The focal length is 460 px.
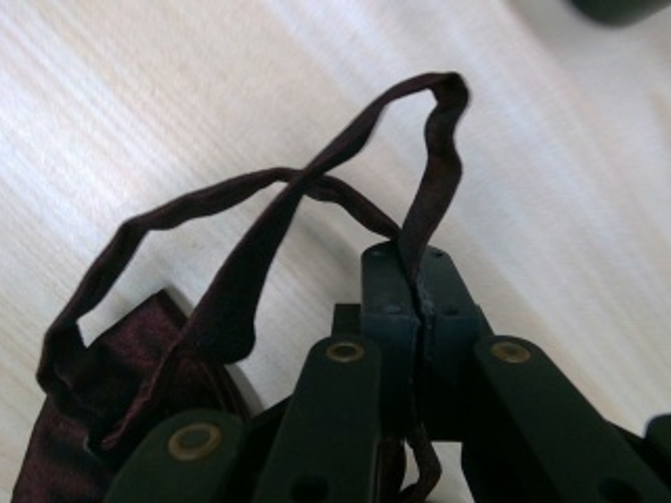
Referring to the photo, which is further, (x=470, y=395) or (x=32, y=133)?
(x=32, y=133)

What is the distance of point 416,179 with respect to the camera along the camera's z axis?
12.9 centimetres

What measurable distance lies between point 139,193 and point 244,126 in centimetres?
3.3

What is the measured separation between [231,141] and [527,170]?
8.4 centimetres

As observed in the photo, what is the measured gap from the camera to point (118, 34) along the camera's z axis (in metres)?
0.121

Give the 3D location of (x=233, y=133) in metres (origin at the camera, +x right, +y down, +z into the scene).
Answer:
(-0.027, -0.032, 0.125)

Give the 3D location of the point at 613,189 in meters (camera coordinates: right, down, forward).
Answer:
(0.084, -0.019, 0.132)

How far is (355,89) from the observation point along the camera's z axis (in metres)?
0.125

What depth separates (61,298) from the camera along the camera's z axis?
0.415ft

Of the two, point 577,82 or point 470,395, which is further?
point 577,82

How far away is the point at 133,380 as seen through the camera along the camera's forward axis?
0.119 m

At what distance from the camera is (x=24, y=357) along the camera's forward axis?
12.7 centimetres

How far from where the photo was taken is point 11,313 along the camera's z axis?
4.97 inches

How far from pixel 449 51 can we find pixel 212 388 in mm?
107

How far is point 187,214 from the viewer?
0.126 meters

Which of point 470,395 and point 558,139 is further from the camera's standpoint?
point 558,139

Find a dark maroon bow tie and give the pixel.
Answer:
(116,386)

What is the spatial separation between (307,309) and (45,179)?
7.7 cm
